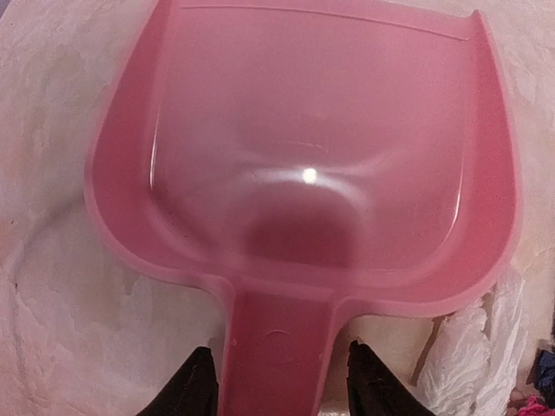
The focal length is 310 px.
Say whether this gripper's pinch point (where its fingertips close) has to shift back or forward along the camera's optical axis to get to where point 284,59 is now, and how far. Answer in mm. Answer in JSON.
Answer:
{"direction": "forward", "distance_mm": 18}

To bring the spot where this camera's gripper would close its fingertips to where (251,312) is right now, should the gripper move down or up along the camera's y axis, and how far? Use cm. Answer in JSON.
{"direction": "up", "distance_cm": 2.6}

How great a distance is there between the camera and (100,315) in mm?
111

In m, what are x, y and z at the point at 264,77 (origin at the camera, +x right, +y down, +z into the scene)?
(-0.006, -0.051, 0.112)

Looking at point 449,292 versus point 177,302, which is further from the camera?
point 177,302

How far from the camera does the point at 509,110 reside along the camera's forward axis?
0.336 ft

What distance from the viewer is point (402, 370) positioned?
9.9cm

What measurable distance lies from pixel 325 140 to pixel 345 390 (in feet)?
0.31

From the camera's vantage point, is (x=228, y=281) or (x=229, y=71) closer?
(x=228, y=281)

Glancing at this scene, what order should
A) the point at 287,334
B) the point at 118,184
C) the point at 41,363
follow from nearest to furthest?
the point at 287,334 < the point at 118,184 < the point at 41,363

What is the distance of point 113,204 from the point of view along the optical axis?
0.09m

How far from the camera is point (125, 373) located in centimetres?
10.8

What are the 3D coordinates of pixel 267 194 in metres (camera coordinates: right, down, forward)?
(-0.004, -0.005, 0.107)

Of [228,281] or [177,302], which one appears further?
[177,302]

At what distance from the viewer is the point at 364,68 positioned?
0.358ft

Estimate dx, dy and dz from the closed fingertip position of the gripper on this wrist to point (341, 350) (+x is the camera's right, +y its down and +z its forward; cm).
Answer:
(2.2, 0.1, 0.8)

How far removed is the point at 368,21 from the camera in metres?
0.11

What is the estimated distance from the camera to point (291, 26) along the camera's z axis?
0.11 metres

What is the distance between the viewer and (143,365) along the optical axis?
108 millimetres

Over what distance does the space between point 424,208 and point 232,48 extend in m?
0.10

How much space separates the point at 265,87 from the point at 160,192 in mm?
57

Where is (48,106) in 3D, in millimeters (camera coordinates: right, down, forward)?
(-120, -53, 122)

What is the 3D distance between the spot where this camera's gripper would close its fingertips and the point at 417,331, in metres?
0.05

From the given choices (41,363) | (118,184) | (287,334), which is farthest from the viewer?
(41,363)

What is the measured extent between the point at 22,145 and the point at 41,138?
0.68 inches

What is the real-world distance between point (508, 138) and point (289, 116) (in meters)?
0.09

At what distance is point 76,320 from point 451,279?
0.487ft
